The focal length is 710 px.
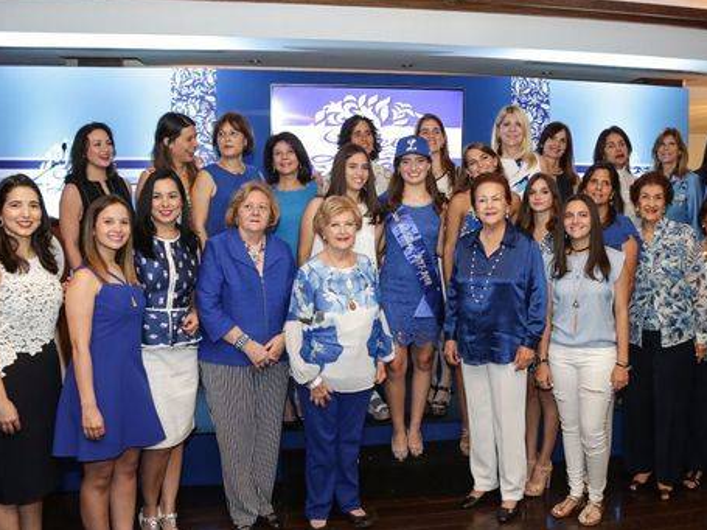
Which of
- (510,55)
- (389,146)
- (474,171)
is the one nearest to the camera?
(474,171)

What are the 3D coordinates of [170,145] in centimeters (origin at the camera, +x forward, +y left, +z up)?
(378, 97, 63)

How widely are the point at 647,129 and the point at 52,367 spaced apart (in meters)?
6.43

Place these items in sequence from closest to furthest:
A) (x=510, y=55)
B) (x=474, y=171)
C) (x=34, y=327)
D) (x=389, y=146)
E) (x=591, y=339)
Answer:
(x=34, y=327), (x=591, y=339), (x=474, y=171), (x=510, y=55), (x=389, y=146)

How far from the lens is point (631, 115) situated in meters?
7.22

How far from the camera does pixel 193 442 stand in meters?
3.96

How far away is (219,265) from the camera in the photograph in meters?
3.09

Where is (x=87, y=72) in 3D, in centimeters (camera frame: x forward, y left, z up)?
(661, 244, 177)

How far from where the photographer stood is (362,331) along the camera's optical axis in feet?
10.3

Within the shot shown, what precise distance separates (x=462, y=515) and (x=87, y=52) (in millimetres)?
5520

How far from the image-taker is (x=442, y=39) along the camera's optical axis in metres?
5.51

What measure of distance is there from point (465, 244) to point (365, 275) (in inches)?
21.3

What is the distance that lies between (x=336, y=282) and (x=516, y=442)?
46.8 inches

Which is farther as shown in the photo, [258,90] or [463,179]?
[258,90]

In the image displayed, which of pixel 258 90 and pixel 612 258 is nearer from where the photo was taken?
pixel 612 258

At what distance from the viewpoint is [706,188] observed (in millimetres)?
4599

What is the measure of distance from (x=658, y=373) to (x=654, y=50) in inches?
133

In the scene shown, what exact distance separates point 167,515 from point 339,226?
1525 mm

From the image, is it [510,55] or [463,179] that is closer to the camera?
[463,179]

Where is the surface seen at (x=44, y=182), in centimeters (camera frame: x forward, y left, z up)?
(666, 285, 76)

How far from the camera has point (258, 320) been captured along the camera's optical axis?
10.3 ft

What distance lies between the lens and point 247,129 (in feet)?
12.2

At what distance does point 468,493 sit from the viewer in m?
3.79
